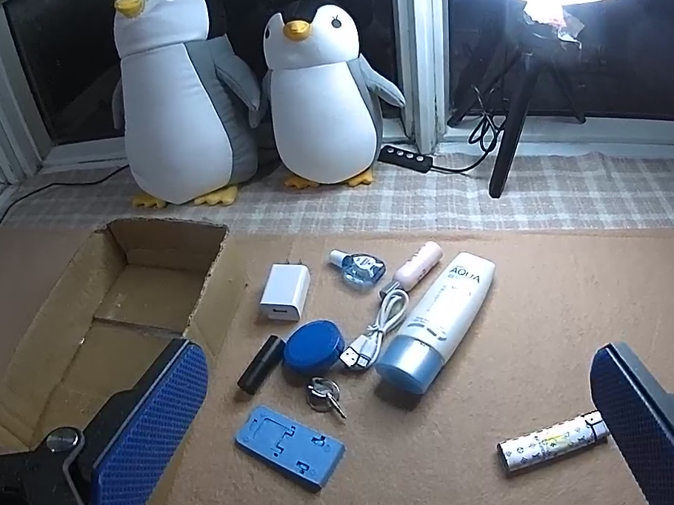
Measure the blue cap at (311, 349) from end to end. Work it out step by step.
Physical span ≈ 4.9 cm
Edge pixels: (292, 369), (336, 325)
Span in pixels = √((336 − 292)² + (369 − 325)²) = 62 px
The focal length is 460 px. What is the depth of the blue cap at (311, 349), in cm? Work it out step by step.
Distance from the camera = focal length × physical span ÷ span in pixels = 460 × 4.9 ÷ 62 = 36.4 cm
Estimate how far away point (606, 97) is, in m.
0.574
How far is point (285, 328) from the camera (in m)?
0.381
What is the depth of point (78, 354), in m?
0.349
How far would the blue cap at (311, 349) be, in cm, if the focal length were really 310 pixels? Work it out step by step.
Distance from the camera = focal length × physical span ÷ span in pixels = 310 × 4.9 ÷ 62 = 24.5 cm
